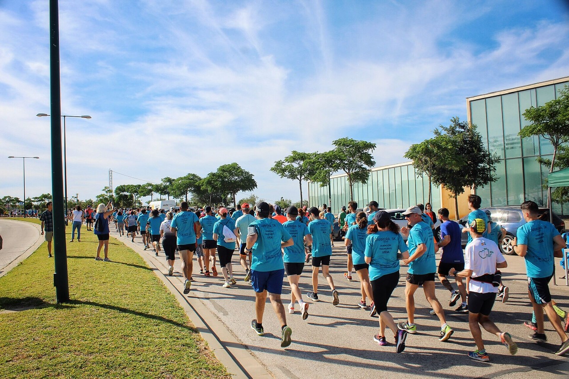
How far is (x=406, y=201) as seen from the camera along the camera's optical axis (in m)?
42.4

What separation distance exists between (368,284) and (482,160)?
85.2ft

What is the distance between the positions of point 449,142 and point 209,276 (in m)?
21.3

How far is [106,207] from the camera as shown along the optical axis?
37.6ft

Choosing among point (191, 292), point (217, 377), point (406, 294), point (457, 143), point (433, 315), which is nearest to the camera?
point (217, 377)

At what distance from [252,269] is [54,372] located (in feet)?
8.23

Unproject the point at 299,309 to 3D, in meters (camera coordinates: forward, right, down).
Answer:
(6.91, 0.29, 2.25)

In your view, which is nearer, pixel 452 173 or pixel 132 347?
pixel 132 347

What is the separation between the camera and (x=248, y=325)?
5.97 metres

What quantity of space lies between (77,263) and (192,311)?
6.50 meters

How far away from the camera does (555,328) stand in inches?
184

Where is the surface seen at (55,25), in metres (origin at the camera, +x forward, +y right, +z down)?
(6.71, -4.15, -2.96)

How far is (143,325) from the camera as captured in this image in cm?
542

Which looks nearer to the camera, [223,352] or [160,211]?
[223,352]

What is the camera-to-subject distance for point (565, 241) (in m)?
9.09

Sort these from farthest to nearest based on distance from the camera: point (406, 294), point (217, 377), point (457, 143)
point (457, 143) → point (406, 294) → point (217, 377)

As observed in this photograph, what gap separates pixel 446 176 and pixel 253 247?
25.4m

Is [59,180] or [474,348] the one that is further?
[59,180]

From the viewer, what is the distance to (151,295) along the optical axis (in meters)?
7.42

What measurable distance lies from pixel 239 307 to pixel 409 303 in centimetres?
321

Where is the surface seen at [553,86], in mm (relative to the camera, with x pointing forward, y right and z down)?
(30234, 21938, -8420)

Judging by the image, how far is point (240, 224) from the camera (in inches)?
361

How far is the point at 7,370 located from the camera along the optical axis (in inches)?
153
